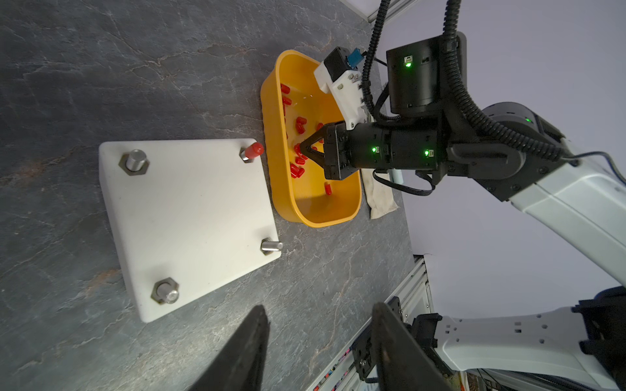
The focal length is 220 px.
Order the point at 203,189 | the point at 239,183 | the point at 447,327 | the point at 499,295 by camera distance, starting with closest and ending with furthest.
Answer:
the point at 203,189 < the point at 239,183 < the point at 447,327 < the point at 499,295

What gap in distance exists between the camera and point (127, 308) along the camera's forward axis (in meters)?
0.21

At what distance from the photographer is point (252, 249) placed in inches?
7.46

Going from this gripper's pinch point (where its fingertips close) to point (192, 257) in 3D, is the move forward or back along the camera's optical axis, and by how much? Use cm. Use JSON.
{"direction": "forward", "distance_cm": 6.1}

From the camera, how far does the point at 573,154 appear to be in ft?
0.56

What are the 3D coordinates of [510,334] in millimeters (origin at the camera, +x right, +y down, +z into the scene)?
(258, 176, 291)

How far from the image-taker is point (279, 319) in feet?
1.05

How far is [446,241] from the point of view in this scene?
0.66 m

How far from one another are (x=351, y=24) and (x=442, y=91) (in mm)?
515

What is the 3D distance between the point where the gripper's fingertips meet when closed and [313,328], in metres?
0.31

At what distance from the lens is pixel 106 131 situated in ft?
0.70

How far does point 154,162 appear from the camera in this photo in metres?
0.15

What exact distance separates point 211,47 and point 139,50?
86 millimetres

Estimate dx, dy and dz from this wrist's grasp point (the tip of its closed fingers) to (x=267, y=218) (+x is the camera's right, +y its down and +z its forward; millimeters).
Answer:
(-45, -28, 108)

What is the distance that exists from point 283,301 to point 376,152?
242mm

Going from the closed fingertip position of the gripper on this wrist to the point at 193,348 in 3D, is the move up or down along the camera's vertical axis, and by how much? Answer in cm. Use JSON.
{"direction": "down", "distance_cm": 11.0}

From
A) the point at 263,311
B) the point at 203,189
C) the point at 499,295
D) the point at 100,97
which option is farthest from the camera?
the point at 499,295

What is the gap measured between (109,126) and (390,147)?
28.2cm

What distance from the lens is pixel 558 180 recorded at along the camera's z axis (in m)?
0.17

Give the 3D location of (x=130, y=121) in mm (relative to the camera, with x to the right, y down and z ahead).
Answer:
(-192, -70, 228)

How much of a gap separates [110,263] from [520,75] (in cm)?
79.7

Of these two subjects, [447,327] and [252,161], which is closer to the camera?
[252,161]

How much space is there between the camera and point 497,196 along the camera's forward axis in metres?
0.19

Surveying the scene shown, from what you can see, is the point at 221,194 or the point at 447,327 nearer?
the point at 221,194

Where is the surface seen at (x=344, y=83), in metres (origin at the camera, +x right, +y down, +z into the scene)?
(0.033, -0.119, 0.257)

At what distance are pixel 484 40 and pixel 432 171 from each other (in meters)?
0.55
